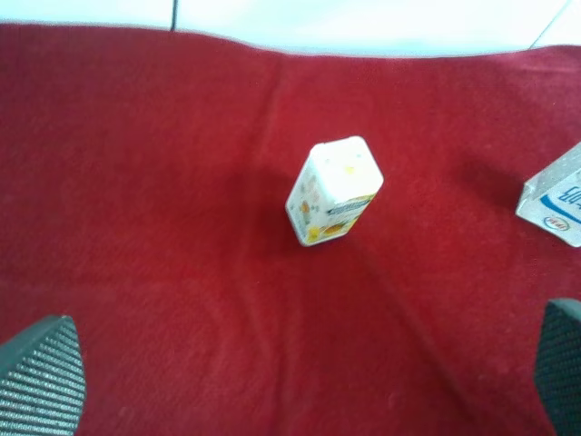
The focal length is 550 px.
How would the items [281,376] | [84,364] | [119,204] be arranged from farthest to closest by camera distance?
1. [119,204]
2. [281,376]
3. [84,364]

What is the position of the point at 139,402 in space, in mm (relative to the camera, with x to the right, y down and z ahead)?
(-97, 115, 350)

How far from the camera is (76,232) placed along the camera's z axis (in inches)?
15.41

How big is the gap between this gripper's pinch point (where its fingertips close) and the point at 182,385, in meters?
0.265

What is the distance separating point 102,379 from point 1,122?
20.9cm

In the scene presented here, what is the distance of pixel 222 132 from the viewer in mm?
463

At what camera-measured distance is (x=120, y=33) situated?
0.484 meters

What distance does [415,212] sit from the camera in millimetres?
474

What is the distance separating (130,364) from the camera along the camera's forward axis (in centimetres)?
35.9

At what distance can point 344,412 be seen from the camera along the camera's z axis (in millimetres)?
379

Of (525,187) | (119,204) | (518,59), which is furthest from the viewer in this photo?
(518,59)

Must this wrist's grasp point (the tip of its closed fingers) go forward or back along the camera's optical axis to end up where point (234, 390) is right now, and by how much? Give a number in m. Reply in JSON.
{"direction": "forward", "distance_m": 0.248}

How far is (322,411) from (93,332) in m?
0.160

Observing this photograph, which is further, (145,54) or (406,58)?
(406,58)

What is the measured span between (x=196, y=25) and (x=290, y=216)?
20.2cm

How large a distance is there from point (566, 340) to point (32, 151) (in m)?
0.397

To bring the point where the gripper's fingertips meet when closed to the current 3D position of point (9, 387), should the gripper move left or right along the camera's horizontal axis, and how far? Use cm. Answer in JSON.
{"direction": "left", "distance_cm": 5.1}

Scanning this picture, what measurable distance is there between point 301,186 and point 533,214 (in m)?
0.220

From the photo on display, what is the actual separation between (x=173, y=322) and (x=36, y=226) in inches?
4.56

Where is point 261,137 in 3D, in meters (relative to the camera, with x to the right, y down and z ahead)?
(-0.027, -0.069, 0.471)

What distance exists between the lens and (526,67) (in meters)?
0.598

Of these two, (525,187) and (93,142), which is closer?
(93,142)

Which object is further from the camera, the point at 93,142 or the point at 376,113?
the point at 376,113

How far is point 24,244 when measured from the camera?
37.8 cm

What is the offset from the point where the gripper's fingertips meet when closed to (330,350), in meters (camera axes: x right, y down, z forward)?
(0.023, 0.066, 0.278)

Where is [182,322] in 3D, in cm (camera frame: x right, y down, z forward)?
(-7.6, 7.1, 38.0)

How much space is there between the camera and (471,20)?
564 mm
